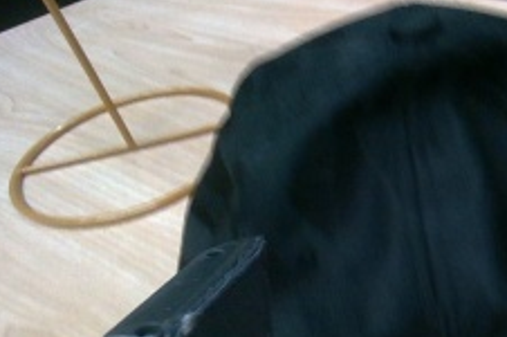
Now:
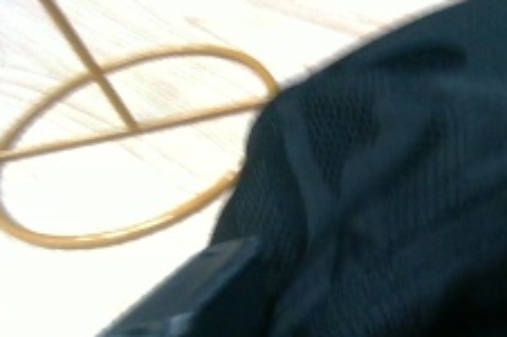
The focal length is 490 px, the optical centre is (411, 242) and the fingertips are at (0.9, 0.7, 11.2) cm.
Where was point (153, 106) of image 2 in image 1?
[146, 131]
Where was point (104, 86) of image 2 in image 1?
[112, 112]
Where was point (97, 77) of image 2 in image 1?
[107, 106]
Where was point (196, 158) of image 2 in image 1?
[182, 163]
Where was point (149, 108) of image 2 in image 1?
[142, 133]
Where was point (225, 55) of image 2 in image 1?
[200, 93]
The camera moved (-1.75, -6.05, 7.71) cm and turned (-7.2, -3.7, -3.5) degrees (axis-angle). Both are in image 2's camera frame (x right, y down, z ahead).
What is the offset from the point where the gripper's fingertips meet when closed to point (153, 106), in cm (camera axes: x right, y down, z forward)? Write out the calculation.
Match in image 1: (146, 131)
Lens distortion: small
With the camera's turn undone = (146, 131) rotated by (7.2, 3.7, 3.5) degrees = (185, 53)
Disparity in y = 53 - 106 = -53 px
Pixels from centre = 53 - 242 = -189 px
Depth = (focal length * move down - pixels from centre * move ahead) / disparity = (490 * (-6.05) - (-189) * 7.71) / (-53) = (-2964.5 - (-1457.19)) / (-53) = -1507.31 / (-53) = 28.4 cm
Right of the camera ~ -15.2 cm
Down from the camera ~ -7.9 cm
From the fingertips = (right, down, depth) - fingertips = (-15.2, -7.9, 28.4) - (0.9, 0.7, 11.2) = (-16.1, -8.6, 17.2) cm
Between the fingers? no
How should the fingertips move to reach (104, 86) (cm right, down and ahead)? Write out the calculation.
Match in image 1: (112, 112)
Lens distortion: small
With the camera's turn undone = (112, 112) rotated by (7.2, 3.7, 3.5) degrees = (152, 32)
Disparity in y = 32 - 86 = -54 px
Pixels from centre = 32 - 242 = -210 px
Depth = (focal length * move down - pixels from centre * move ahead) / disparity = (490 * (-6.05) - (-210) * 7.71) / (-54) = (-2964.5 - (-1619.1)) / (-54) = -1345.4 / (-54) = 24.9 cm
Right of the camera ~ -15.9 cm
Down from the camera ~ -8.0 cm
From the fingertips = (right, down, depth) - fingertips = (-15.9, -8.0, 24.9) - (0.9, 0.7, 11.2) = (-16.8, -8.7, 13.7) cm
Between the fingers? no
